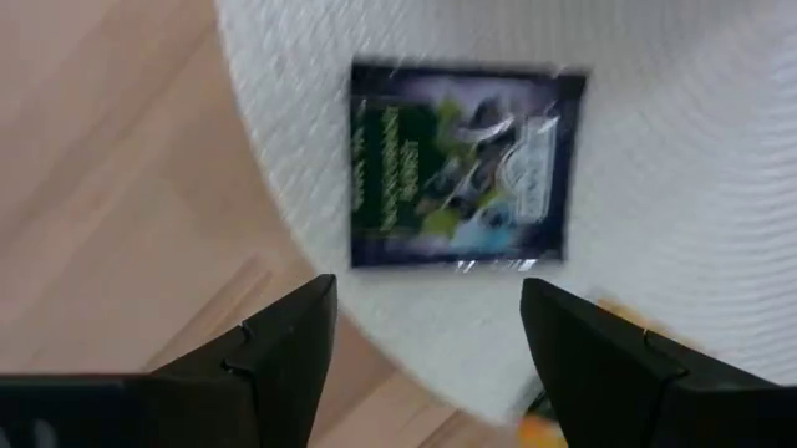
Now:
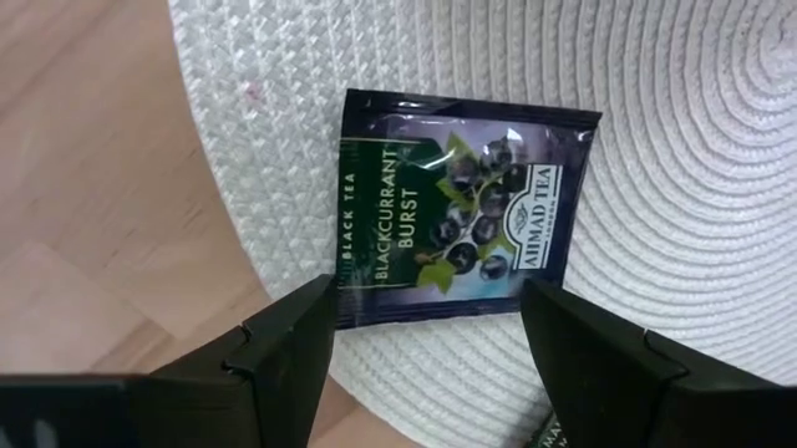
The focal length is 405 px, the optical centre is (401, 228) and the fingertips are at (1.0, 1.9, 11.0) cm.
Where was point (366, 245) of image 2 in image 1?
[376, 192]
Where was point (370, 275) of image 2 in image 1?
[380, 221]
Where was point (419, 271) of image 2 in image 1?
[423, 219]
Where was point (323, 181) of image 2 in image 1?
[338, 137]
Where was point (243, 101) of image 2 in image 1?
[272, 73]
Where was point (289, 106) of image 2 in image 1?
[309, 75]
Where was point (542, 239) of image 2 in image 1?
[540, 189]
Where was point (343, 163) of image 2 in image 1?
[353, 122]
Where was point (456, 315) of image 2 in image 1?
[462, 258]
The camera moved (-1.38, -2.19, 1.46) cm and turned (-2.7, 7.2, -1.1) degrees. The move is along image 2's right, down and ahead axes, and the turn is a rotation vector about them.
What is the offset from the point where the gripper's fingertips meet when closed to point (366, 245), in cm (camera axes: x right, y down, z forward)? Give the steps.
Same point in image 1: (376, 192)
Lens distortion: small
With the camera's turn undone = (376, 192) rotated by (2.7, -7.2, 1.1) degrees = (325, 171)
Parallax in y = 171 - 245 = -74 px
Pixels from centre = 171 - 228 = -57 px
Depth = (focal length * move down - pixels from centre * move ahead) / parallax = (405 * (-2.19) - (-57) * 1.46) / (-74) = (-886.95 - (-83.22)) / (-74) = -803.73 / (-74) = 10.9 cm
Right of the camera = (x - centre x) * depth / focal length = (366 - 401) * 10.9 / 405 = -0.9 cm
Down from the camera = (y - centre y) * depth / focal length = (245 - 228) * 10.9 / 405 = 0.5 cm
Offset = (right, down, depth) - fingertips = (-0.9, 0.5, 10.9) - (1.0, 1.9, 11.0) = (-1.9, -1.4, -0.1) cm
Is that point where the fingertips would close? maybe
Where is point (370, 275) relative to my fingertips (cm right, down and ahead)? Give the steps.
Same point in image 1: (380, 221)
Lens distortion: small
With the camera's turn undone = (380, 221) rotated by (2.7, -7.2, 1.1) degrees = (329, 201)
Parallax in y = 201 - 275 = -74 px
Pixels from centre = 201 - 228 = -27 px
Depth = (focal length * move down - pixels from centre * move ahead) / parallax = (405 * (-2.19) - (-27) * 1.46) / (-74) = (-886.95 - (-39.42)) / (-74) = -847.53 / (-74) = 11.5 cm
Right of the camera = (x - centre x) * depth / focal length = (370 - 401) * 11.5 / 405 = -0.9 cm
Down from the camera = (y - centre y) * depth / focal length = (275 - 228) * 11.5 / 405 = 1.3 cm
Offset = (right, down, depth) - fingertips = (-0.9, 1.3, 11.5) - (1.0, 1.9, 11.0) = (-1.9, -0.6, 0.5) cm
Is that point where the fingertips would close? maybe
